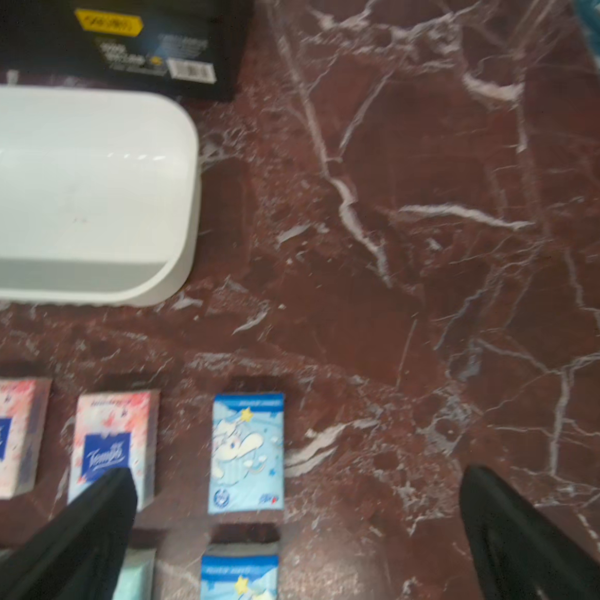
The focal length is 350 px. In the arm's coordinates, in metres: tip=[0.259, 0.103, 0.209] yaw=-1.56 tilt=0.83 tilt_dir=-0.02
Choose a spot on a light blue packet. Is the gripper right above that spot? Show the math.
Light blue packet: at (246, 452)
Spot straight below the gripper: (287, 446)
Error right in the picture ≈ -0.029 m
Error up in the picture ≈ -0.003 m
Picture right, in the arm's axes = (cos(yaw), sin(yaw)) = (cos(-1.56), sin(-1.56)) = (0.011, -1.000)
Picture up, in the arm's axes = (-sin(yaw), cos(yaw)) = (1.000, 0.011)
Move = error right × picture right + error up × picture up = -0.029 × (0.011, -1.000) + (-0.003) × (1.000, 0.011) = (-0.003, 0.029) m
Goal = tip + move = (0.259, 0.103) + (-0.003, 0.029) = (0.256, 0.132) m
Distance to move = √((-0.003)² + 0.029²) = 0.029 m
Lined up (within 0.02 m)? 0.029 ≥ 0.02, so no
